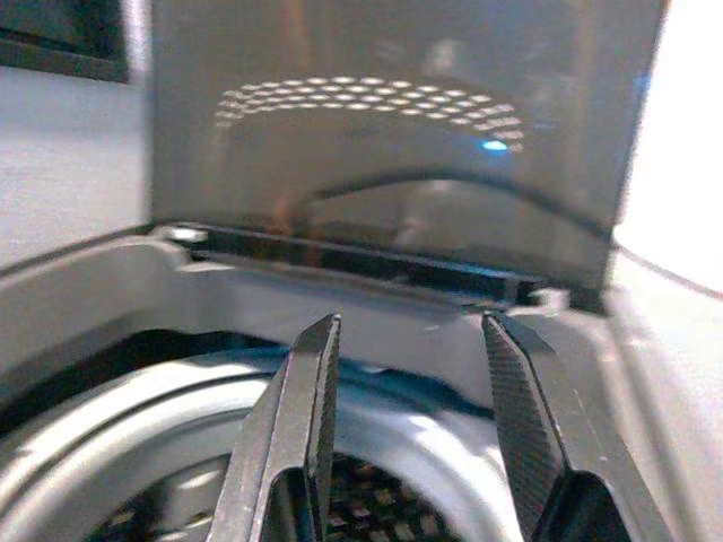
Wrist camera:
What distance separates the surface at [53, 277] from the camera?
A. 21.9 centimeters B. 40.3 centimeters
B
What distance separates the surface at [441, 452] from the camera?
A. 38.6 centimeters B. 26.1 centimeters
A
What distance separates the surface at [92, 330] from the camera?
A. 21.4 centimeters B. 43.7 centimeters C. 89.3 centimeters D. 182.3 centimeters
B
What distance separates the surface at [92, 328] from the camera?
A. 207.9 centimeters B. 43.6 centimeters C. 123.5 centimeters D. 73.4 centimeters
B
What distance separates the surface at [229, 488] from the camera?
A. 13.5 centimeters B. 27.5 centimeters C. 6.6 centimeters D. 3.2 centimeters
C
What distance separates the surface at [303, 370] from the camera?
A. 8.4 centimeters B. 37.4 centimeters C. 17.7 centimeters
A
